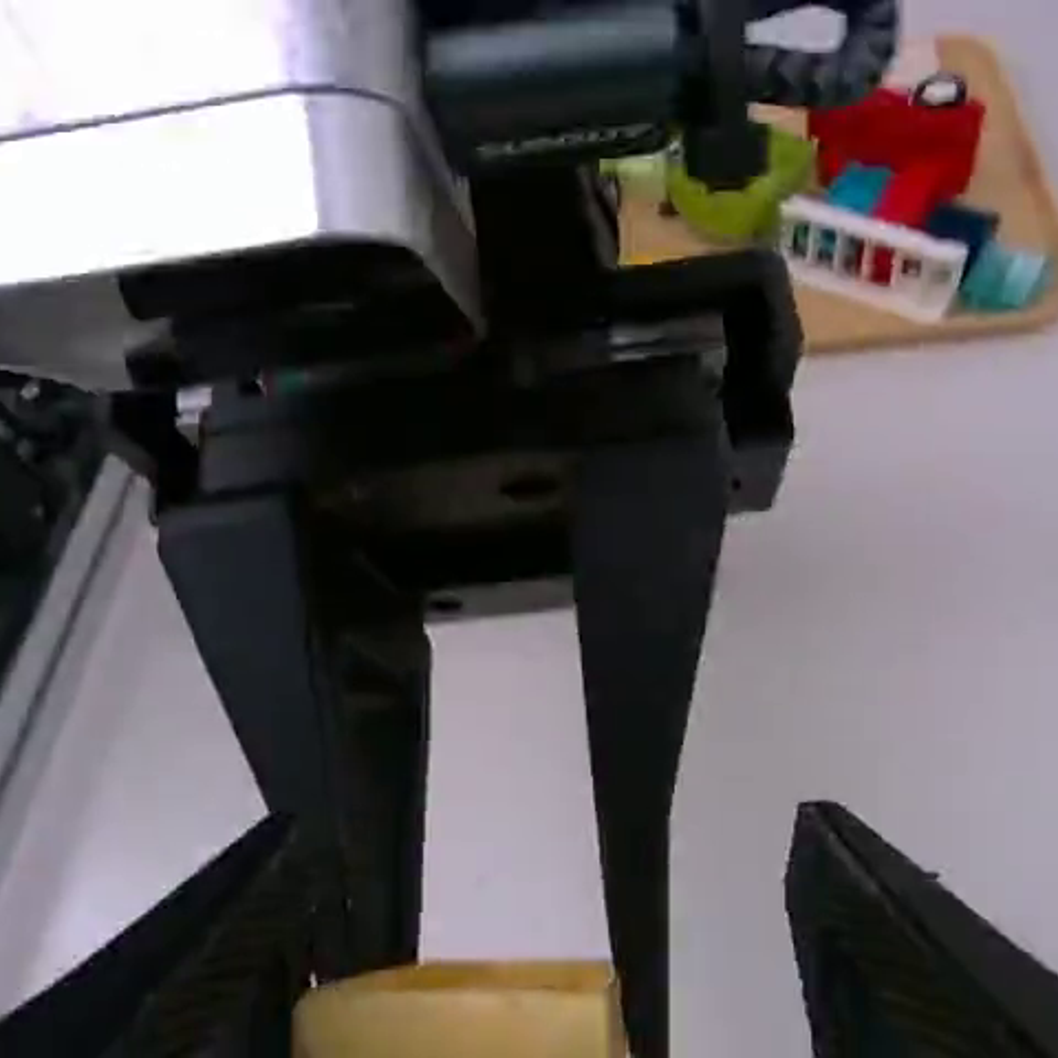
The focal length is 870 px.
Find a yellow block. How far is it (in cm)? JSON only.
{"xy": [463, 1017], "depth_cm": 8.3}
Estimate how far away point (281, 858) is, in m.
0.084
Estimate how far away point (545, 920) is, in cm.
32.4
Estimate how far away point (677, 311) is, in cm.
11.7
